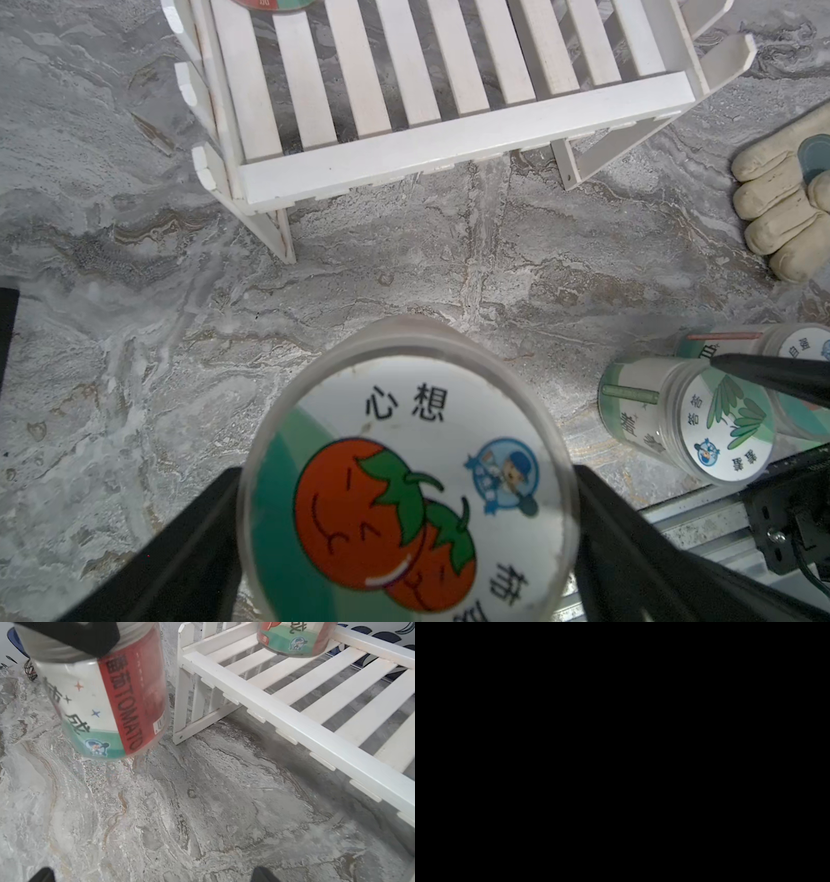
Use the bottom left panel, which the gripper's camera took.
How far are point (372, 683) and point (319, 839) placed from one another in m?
0.171

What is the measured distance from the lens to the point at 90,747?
0.153 metres

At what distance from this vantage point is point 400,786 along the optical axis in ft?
0.653

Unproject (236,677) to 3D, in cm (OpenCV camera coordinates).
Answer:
(2.7, -7.1, 26.3)

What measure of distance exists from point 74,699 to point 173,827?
21.1 cm

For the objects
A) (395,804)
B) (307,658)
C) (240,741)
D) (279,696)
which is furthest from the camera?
(240,741)

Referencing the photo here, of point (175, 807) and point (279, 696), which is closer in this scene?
point (279, 696)

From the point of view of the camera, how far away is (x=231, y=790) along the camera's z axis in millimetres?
353

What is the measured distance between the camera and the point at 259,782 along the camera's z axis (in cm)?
36.8

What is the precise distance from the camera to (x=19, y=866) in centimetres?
24.0

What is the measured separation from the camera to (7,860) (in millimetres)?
241

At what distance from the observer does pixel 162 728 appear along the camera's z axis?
0.576 feet

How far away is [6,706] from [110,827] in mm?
304

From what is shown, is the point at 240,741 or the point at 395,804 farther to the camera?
the point at 240,741

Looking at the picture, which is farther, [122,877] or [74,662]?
[122,877]

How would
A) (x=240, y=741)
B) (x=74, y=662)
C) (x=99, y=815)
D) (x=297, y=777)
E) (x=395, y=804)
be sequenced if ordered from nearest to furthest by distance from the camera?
(x=74, y=662) → (x=395, y=804) → (x=99, y=815) → (x=297, y=777) → (x=240, y=741)

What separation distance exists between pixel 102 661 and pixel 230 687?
156 millimetres

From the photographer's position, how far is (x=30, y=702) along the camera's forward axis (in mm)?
394

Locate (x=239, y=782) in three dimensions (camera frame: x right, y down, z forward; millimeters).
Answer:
(39, 38, 363)

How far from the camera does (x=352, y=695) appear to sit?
0.936ft

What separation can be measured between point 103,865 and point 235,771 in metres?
0.208

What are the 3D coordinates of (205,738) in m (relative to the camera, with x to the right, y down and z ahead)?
(-0.006, -0.022, 0.408)

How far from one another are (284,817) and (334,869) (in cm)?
6.7
